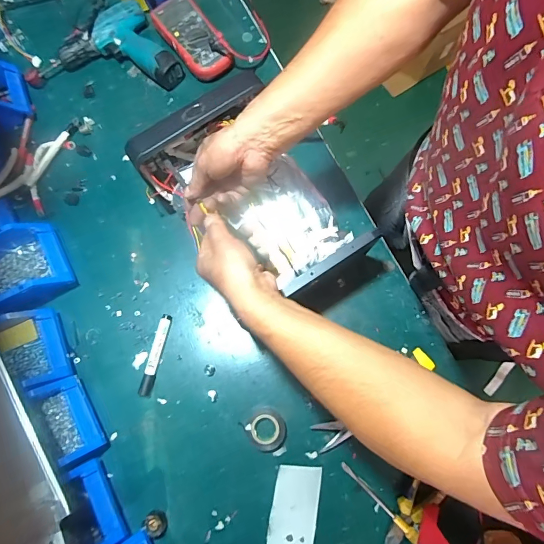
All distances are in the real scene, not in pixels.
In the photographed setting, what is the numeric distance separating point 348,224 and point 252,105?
299 millimetres

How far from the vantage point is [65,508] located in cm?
45.7

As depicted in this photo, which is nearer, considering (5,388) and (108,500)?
(5,388)

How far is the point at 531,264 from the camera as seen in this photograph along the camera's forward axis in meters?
0.234

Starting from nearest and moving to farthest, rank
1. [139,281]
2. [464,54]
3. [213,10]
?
[464,54] → [139,281] → [213,10]

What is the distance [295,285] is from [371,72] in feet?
0.818

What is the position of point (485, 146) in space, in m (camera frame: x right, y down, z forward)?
(0.153, -0.090, 0.277)

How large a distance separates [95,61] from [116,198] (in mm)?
294

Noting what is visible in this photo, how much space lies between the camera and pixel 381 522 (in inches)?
21.96

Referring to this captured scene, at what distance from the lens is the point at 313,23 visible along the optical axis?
1.902 m

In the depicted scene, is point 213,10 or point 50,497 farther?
point 213,10

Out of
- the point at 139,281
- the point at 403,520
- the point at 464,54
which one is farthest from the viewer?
the point at 139,281

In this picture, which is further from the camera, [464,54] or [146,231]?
[146,231]

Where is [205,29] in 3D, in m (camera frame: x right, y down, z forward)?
(-0.124, -0.449, 0.714)

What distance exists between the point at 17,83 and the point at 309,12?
1633mm

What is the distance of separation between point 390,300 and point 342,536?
0.357 m

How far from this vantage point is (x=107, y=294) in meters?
0.644

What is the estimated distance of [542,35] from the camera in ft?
0.669

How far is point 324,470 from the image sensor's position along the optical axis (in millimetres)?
576

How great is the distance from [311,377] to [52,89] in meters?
0.750

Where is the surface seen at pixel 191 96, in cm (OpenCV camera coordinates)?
(-15.3, -33.5, 73.3)

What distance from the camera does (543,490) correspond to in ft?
0.708

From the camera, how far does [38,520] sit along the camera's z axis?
44.9 centimetres
